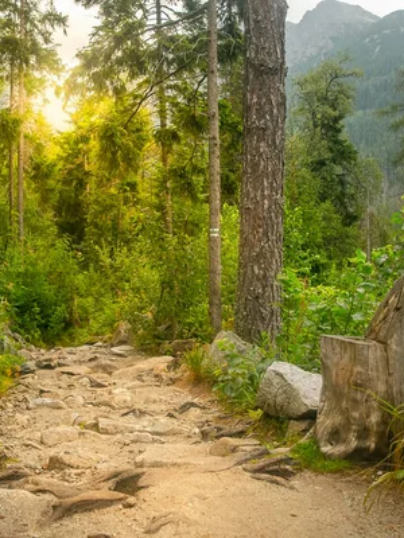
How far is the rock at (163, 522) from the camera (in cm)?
358.4
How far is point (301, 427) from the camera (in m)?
5.281
